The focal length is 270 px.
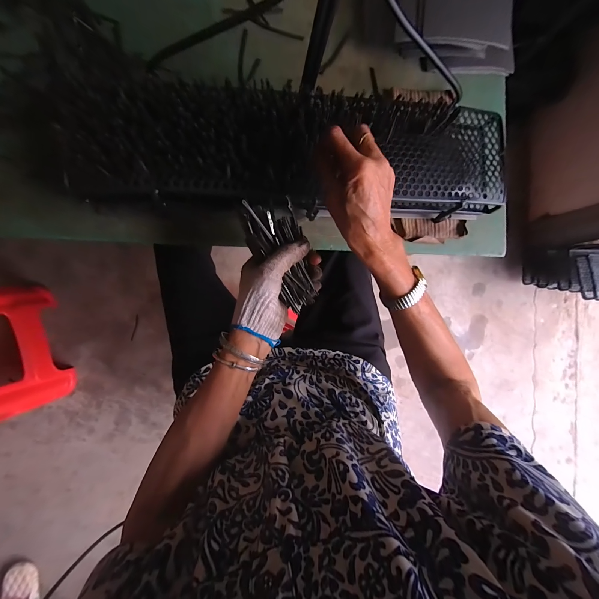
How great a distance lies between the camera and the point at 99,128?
29.6 cm

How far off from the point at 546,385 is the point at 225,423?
5.190 ft

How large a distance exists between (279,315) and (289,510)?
179 mm

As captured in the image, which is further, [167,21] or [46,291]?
[46,291]

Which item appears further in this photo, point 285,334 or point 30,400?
point 30,400

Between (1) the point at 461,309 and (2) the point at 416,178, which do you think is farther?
(1) the point at 461,309

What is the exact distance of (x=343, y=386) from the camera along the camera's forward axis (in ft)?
1.422

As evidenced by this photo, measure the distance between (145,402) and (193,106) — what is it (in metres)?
0.961

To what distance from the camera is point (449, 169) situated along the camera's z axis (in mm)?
391

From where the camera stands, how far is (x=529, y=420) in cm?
123.2

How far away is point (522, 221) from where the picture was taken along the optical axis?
51.06 inches

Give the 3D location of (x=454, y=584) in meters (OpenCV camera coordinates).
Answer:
(0.093, 0.172, 0.161)

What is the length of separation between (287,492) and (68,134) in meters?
0.427

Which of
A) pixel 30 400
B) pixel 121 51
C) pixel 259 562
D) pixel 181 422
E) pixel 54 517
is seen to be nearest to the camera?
pixel 259 562

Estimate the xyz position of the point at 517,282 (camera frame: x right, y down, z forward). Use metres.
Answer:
(1.001, -0.080, 1.229)

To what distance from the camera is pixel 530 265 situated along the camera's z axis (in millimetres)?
1222

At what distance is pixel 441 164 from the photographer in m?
0.389

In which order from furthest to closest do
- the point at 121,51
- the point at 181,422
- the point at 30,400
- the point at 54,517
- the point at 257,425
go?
the point at 54,517 > the point at 30,400 > the point at 121,51 > the point at 257,425 > the point at 181,422

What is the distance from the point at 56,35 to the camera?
0.393 metres

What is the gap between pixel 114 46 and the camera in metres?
0.404

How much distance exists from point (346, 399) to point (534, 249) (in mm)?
1363

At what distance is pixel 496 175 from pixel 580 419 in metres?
1.651

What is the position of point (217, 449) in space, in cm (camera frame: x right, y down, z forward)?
(-9.3, 17.1, 30.4)
